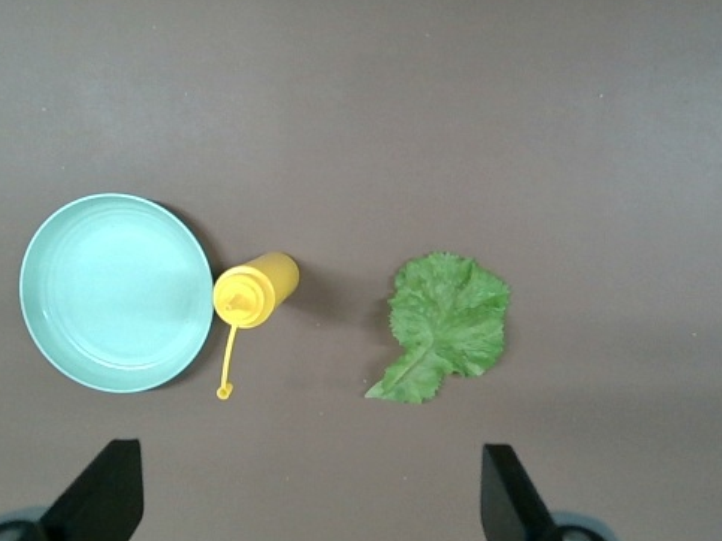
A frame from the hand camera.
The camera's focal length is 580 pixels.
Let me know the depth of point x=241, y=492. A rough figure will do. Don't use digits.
sixty-one centimetres
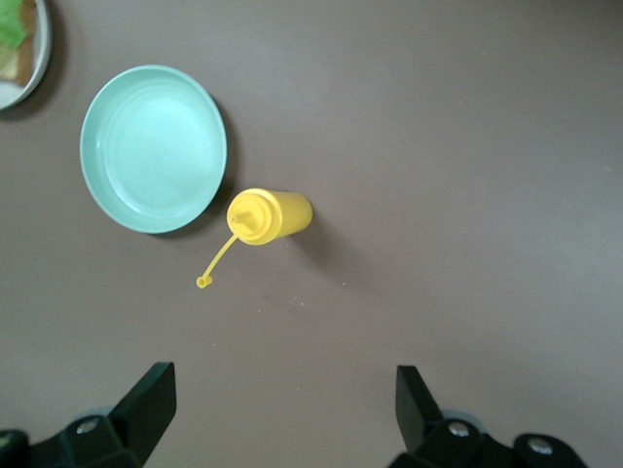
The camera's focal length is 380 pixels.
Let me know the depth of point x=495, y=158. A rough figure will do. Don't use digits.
forty centimetres
